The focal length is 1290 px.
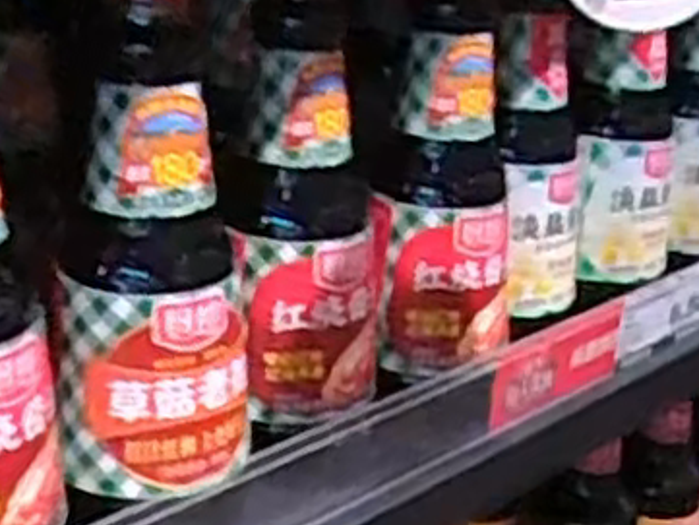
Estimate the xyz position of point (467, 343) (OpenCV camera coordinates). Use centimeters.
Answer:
(5.0, 3.4, 54.8)

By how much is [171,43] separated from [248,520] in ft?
0.570

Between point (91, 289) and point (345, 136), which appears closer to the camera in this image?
point (91, 289)

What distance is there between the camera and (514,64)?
0.578 metres

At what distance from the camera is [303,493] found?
0.490 meters

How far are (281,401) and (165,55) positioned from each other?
0.490 ft

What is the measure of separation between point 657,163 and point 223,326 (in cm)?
28.5

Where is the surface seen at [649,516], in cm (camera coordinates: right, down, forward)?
(17.7, 15.0, 76.4)

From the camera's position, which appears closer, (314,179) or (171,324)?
(171,324)

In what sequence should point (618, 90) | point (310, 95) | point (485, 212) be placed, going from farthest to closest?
1. point (618, 90)
2. point (485, 212)
3. point (310, 95)

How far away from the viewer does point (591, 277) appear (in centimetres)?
66.1

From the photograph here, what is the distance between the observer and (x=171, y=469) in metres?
0.446

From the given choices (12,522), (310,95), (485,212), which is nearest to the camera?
(12,522)

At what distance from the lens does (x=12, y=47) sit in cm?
46.7

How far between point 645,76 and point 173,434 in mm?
319

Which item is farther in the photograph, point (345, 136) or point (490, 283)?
point (490, 283)

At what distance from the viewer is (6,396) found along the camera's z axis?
393 millimetres

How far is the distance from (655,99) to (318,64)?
25.1 centimetres

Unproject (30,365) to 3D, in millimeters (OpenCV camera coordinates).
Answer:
(-99, 32, 400)

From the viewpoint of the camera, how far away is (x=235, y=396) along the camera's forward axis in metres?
0.454

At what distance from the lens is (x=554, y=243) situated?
603 mm

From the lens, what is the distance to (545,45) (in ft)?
1.893

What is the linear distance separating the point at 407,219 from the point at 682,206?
212mm
